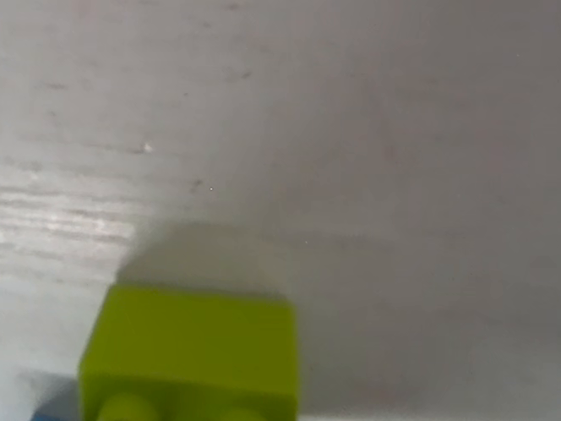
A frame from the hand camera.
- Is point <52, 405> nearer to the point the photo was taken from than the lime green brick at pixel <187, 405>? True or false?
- False.
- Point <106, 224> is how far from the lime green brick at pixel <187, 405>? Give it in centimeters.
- Straight line: 3.0 centimeters.
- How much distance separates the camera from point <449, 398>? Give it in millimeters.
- 113 millimeters or so.
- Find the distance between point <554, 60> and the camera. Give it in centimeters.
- About 8.5 centimeters.
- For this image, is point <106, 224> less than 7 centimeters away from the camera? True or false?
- False.
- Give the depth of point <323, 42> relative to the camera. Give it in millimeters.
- About 82 millimeters.
